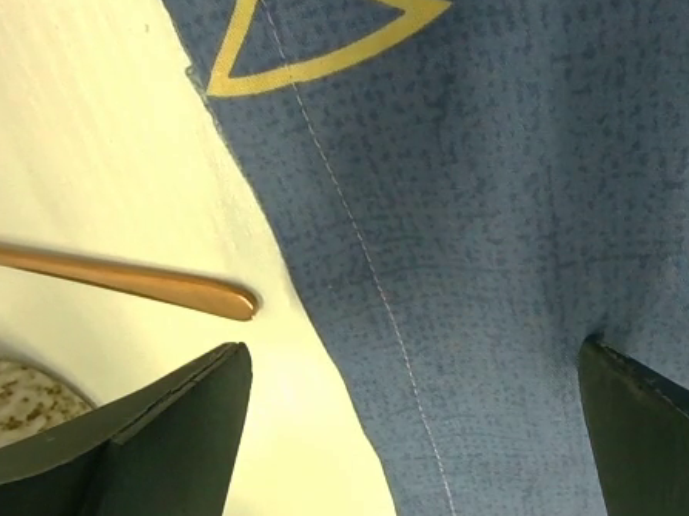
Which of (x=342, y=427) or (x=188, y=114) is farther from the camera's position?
(x=342, y=427)

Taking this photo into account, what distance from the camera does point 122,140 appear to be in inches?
5.78

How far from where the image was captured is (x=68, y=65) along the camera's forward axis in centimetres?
13.9

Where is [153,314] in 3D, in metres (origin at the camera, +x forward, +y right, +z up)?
(0.184, -0.056, -0.017)

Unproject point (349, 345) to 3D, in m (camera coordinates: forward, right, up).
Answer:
(0.164, 0.002, -0.024)

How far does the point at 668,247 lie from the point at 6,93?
0.499 ft

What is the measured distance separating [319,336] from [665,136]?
0.328 feet

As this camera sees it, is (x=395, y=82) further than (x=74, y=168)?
No

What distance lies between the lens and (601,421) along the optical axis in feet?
0.407

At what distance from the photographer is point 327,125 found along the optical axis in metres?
0.125

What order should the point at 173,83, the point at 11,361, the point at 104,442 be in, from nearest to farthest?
the point at 104,442, the point at 173,83, the point at 11,361

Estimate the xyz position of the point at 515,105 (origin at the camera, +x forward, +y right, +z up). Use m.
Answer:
(0.110, 0.032, 0.028)

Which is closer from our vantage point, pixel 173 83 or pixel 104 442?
pixel 104 442

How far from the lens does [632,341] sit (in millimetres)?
135

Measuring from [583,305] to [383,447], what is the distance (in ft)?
0.282

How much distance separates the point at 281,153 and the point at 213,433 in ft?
0.199

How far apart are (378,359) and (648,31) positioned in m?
0.103

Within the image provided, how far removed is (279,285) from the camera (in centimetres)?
16.0

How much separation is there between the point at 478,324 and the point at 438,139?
0.164 ft

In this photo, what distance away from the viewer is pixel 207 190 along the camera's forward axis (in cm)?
14.8

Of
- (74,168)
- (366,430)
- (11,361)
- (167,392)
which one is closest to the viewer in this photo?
(167,392)

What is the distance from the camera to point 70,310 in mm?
196

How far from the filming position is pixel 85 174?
157 millimetres
